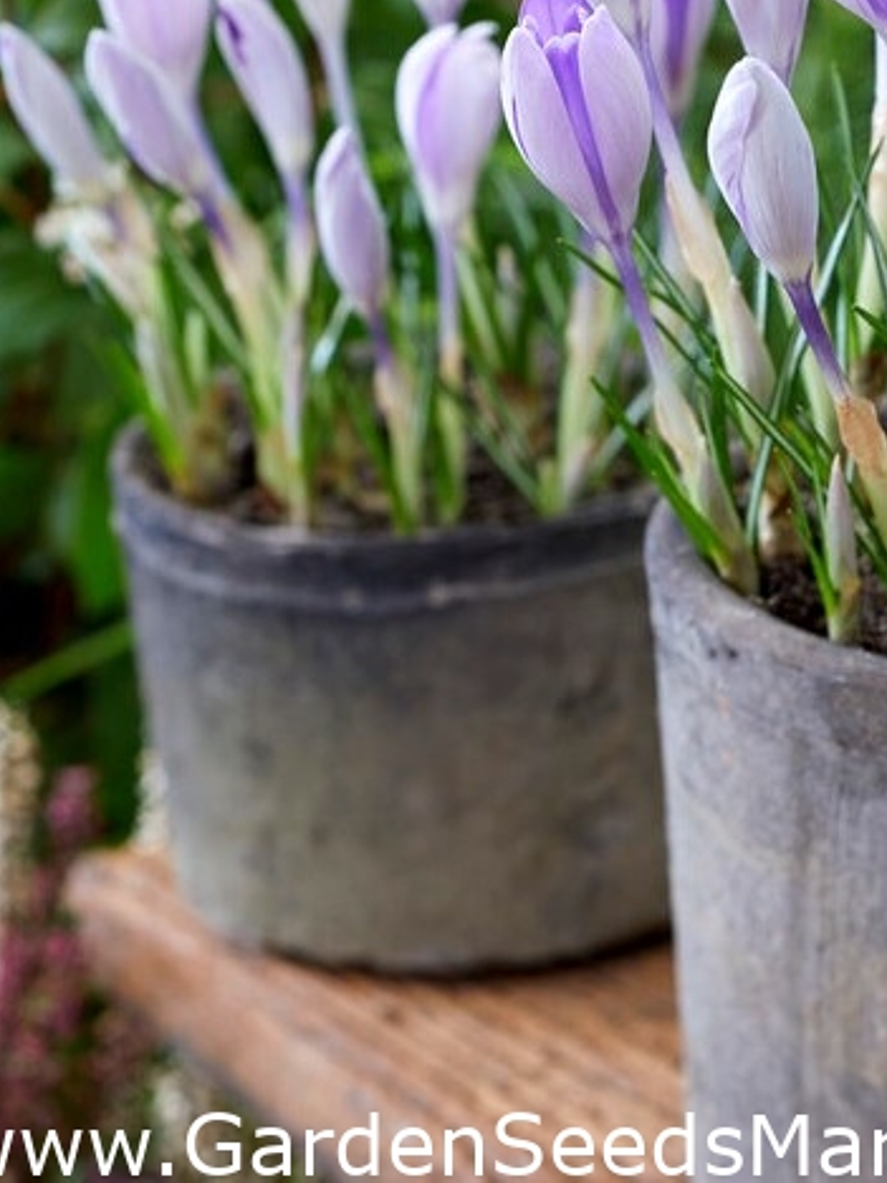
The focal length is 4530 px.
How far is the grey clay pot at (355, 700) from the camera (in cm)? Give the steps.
Endpoints: (141, 700), (656, 700)
True size ≈ 11.0 cm
Size in the image = 656 - 141 = 515 px
Depth = focal length × true size / size in the image = 4530 × 11.0 / 515 = 96.8 cm
